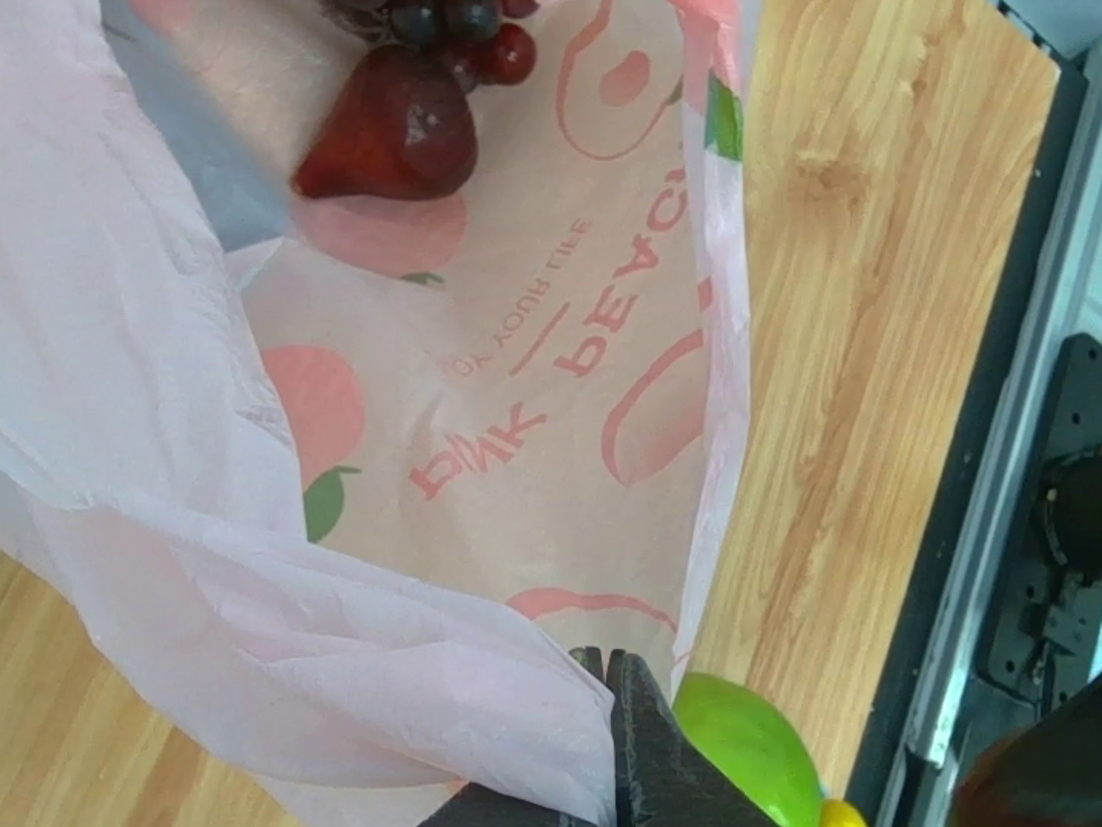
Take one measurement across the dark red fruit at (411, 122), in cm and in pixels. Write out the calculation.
Actual size ≈ 5.2 cm
Endpoints: (326, 120), (473, 125)
Size in the image = √((473 - 326)² + (125 - 120)²) = 147 px
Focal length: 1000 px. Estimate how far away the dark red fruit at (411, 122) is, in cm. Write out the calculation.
Depth = focal length · actual size / size in the image = 1000 · 5.2 / 147 = 35.4 cm
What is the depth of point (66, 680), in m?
0.314
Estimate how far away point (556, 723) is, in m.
0.108
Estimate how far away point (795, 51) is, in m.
0.469
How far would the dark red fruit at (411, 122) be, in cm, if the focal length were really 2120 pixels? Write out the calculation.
Depth = focal length · actual size / size in the image = 2120 · 5.2 / 147 = 75.0 cm
